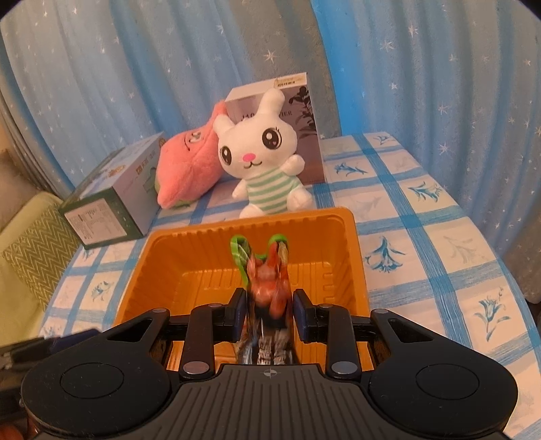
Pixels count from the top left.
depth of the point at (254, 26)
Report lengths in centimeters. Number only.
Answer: 39.5
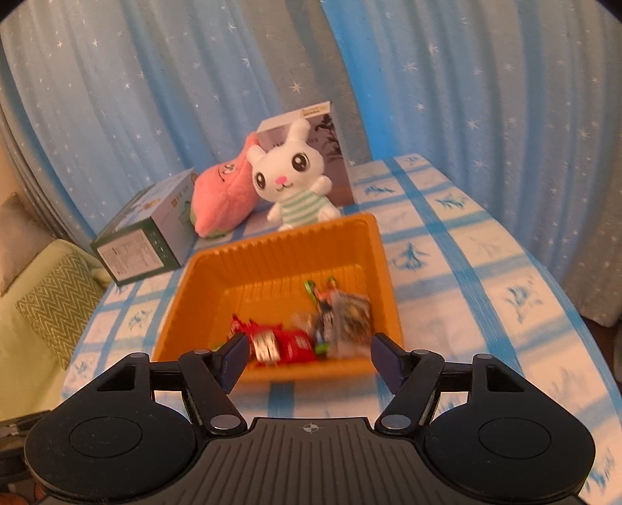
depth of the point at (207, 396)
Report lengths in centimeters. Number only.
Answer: 6.7
